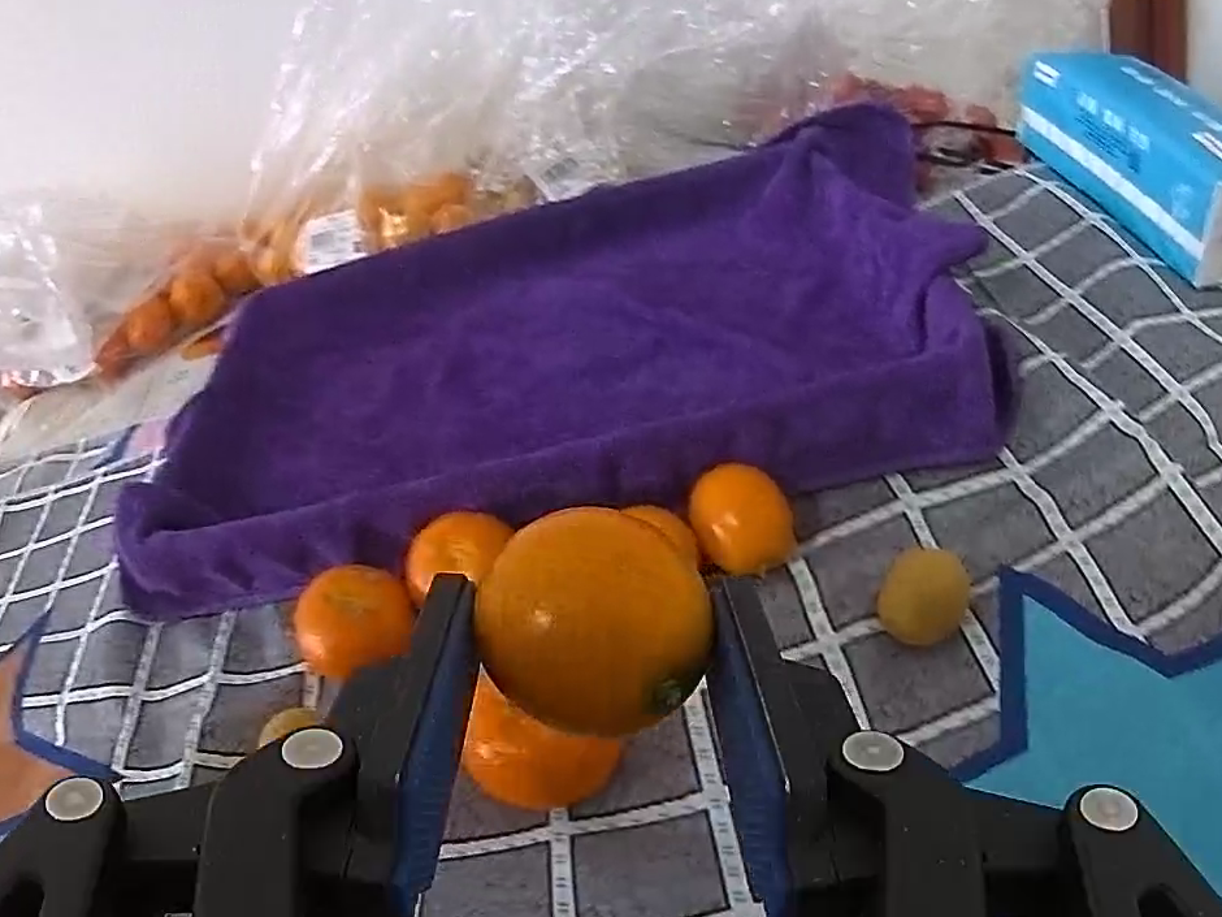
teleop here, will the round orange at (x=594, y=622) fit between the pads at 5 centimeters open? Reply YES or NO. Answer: YES
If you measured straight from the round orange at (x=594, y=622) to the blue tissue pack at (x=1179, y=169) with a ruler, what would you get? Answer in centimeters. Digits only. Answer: 32.8
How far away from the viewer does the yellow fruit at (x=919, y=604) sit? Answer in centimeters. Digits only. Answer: 20.2
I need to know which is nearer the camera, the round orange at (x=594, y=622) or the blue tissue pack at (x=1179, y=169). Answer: round orange
